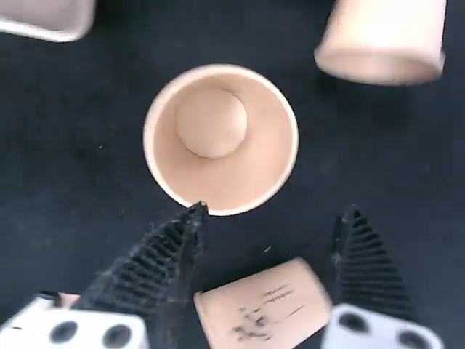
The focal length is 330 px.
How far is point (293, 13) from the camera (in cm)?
24.8
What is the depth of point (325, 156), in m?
0.273
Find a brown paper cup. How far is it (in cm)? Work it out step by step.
Pixel: (272, 309)
Endpoints: (205, 334), (325, 292)
Span in pixels = √((325 − 205)² + (334 − 292)²) = 127 px
True span ≈ 9.3 cm
Distance = focal length × true span / span in pixels = 330 × 9.3 / 127 = 24.2 cm
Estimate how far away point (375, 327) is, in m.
0.074
